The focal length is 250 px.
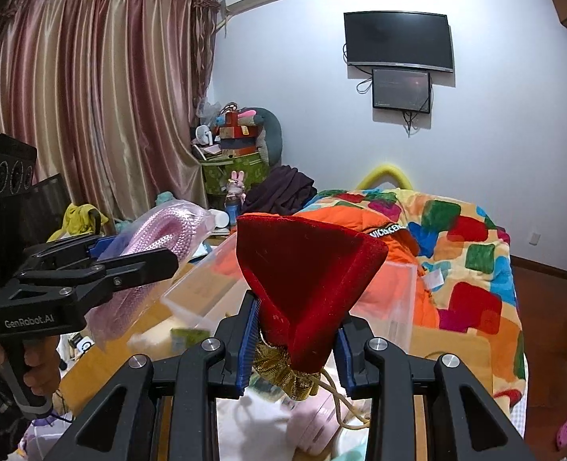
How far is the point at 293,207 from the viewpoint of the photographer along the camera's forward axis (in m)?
1.135

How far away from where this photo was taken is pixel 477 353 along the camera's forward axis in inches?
8.18

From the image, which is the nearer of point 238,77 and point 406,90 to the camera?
point 406,90

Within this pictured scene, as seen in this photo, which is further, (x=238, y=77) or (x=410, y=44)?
(x=238, y=77)

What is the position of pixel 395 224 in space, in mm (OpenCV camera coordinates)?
(234, -14, 481)

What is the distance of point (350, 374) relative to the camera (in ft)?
0.217

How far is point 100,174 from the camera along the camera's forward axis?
132.2cm

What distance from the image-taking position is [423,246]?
739 mm

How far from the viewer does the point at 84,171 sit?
1227mm

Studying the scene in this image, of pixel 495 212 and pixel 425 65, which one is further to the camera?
pixel 495 212

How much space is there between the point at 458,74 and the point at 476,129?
0.386 m

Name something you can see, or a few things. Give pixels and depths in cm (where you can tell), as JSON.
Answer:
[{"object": "clear bin", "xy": [400, 304]}, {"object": "red pouch", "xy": [305, 280], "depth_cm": 9.8}]

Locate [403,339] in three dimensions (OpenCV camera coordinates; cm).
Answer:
(10.5, 9.5, 18.1)

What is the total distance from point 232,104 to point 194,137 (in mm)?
463

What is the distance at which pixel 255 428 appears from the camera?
151mm

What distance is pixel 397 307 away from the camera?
0.906 ft

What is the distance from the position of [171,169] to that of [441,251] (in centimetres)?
189.3

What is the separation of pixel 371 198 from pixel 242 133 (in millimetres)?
1179
